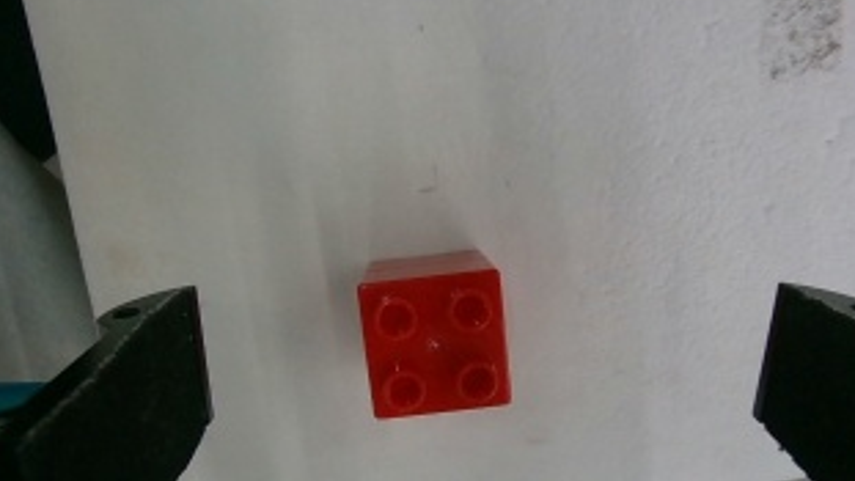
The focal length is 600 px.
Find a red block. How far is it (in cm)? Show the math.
Position in the image: (427, 295)
Opposite edges: (363, 341), (505, 326)
Apparent size = √((505 - 363)² + (341 - 326)²) = 143 px
Physical size ≈ 3.1 cm
Depth = focal length · physical size / apparent size = 600 · 3.1 / 143 = 13.0 cm
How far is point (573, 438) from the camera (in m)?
0.18
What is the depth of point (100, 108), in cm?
15.7
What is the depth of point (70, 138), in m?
0.16
